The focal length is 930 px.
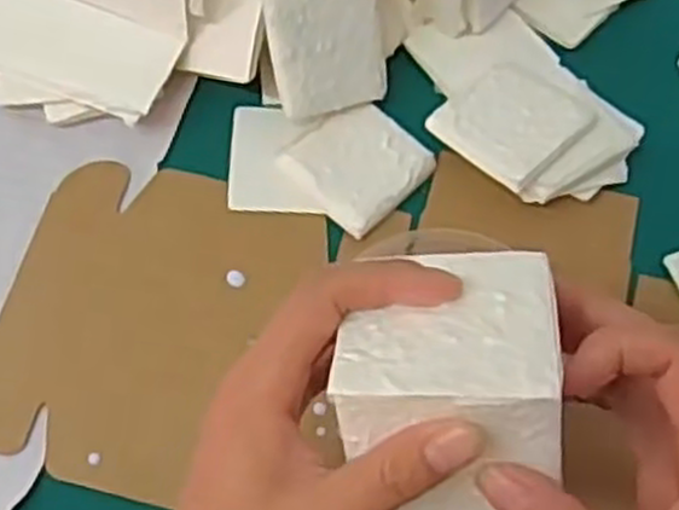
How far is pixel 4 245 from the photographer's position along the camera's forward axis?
19.93 inches

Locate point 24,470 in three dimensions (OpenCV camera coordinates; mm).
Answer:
(-156, 107, 457)

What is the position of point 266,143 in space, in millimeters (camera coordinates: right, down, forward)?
(-41, -63, 529)

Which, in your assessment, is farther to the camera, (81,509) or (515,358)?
(81,509)

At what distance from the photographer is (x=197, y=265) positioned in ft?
1.648

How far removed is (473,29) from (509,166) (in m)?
0.103

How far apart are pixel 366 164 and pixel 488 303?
233 millimetres

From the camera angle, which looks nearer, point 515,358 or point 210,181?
point 515,358

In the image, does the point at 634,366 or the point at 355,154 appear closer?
the point at 634,366

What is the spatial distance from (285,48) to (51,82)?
14.1 cm

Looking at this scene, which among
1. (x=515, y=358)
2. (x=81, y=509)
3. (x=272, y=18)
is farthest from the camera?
(x=272, y=18)

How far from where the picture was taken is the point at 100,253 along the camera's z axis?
19.88 inches

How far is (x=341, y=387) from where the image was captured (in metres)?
0.276

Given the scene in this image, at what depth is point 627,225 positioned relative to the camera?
0.521m

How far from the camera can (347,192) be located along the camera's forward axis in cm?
51.2

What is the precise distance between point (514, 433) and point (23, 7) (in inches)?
16.24

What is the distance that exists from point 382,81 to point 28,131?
0.670 ft

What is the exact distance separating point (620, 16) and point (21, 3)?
0.360 m

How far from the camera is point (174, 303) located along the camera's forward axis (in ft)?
1.617

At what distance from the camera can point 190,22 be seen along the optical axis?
52.1cm

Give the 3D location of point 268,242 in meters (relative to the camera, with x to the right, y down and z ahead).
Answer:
(-0.039, -0.007, 0.511)

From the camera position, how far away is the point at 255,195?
51.7cm

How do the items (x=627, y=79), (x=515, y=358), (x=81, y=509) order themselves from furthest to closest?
1. (x=627, y=79)
2. (x=81, y=509)
3. (x=515, y=358)
